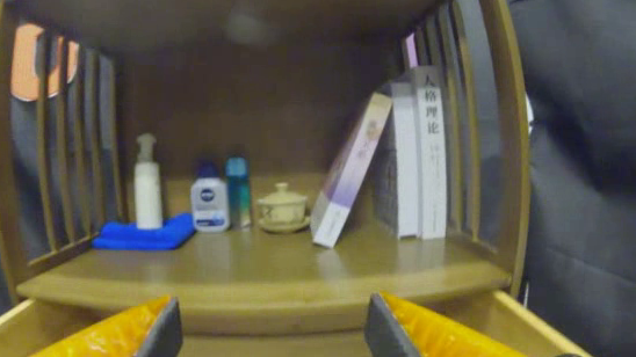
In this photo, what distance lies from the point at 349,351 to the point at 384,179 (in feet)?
0.943

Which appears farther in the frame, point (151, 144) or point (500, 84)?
point (151, 144)

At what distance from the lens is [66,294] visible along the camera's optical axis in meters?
0.308

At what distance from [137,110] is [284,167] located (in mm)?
292

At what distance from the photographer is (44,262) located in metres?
0.360

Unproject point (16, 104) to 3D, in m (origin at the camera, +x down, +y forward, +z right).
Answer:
(-0.249, 0.862, -0.934)

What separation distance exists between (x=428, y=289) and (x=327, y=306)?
0.099 meters

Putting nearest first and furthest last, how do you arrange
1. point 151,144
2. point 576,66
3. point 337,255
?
point 337,255, point 151,144, point 576,66

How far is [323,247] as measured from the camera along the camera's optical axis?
505mm

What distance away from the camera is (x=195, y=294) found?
34.7 centimetres

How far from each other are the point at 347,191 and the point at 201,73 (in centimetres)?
34.8

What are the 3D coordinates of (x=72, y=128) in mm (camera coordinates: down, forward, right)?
(-85, 486, -379)

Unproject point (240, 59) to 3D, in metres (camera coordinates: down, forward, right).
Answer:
(-0.233, 0.600, -0.129)

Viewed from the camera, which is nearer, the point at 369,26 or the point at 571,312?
the point at 369,26

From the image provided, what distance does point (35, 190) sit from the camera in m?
0.920

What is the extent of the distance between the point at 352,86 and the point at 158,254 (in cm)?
43.5

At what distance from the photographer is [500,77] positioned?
325 mm

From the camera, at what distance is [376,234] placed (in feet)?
1.803

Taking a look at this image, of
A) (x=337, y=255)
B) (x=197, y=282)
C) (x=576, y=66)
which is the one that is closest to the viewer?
(x=197, y=282)

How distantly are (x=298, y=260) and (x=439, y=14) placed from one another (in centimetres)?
41.5

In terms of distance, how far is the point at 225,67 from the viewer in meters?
0.601

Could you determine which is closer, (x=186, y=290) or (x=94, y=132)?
(x=186, y=290)

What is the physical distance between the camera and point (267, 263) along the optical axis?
0.446 meters
